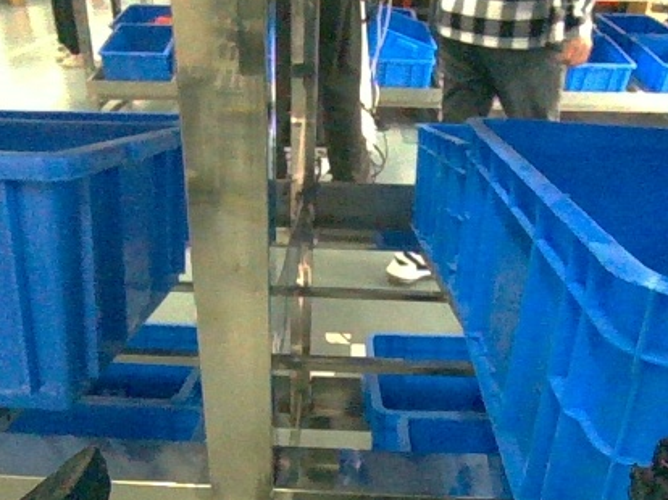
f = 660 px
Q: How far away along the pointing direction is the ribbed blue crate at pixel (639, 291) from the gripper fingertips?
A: Still 134 mm.
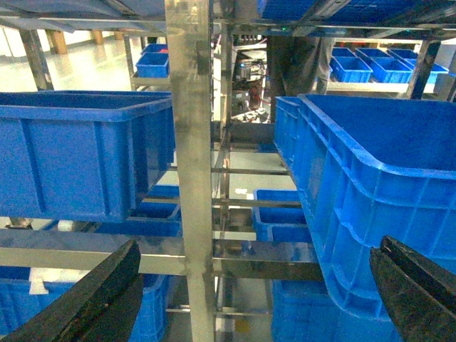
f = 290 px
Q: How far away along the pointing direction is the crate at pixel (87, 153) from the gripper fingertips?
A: Still 300 mm.
